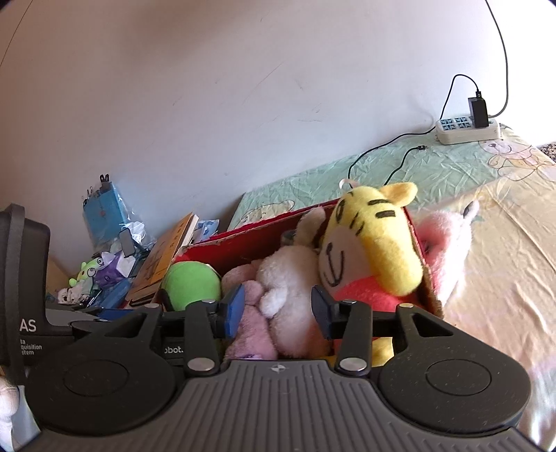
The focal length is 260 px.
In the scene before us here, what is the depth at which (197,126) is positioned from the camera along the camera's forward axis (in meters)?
0.657

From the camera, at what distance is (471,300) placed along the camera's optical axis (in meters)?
0.232

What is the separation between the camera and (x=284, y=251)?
0.859 feet

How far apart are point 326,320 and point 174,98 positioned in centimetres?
71.2

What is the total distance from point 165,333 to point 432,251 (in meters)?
0.256

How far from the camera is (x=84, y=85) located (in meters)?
0.570

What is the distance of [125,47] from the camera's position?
0.508m

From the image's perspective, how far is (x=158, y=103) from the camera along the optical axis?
61.7 centimetres

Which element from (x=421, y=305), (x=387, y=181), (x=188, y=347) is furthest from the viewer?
(x=387, y=181)

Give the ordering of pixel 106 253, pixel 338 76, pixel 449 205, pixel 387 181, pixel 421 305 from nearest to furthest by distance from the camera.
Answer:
pixel 421 305 → pixel 449 205 → pixel 387 181 → pixel 338 76 → pixel 106 253

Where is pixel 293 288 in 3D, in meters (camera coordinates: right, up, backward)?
(0.013, -0.058, -0.234)

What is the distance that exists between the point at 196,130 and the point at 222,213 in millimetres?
278

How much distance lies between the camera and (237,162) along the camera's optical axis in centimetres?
71.2

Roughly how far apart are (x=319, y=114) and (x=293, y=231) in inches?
17.05

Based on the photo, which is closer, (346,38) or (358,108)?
(346,38)

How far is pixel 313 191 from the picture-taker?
593 millimetres

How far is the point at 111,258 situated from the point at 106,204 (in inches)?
7.91

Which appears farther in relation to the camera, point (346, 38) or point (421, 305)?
point (346, 38)

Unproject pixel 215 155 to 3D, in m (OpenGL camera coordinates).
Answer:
(-0.185, 0.201, -0.706)

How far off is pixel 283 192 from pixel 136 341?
60.9 cm

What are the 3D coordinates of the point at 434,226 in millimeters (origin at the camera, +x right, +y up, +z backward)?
(172, 0, -252)

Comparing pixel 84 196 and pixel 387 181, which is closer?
pixel 387 181

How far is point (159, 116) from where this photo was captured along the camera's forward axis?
2.106 ft
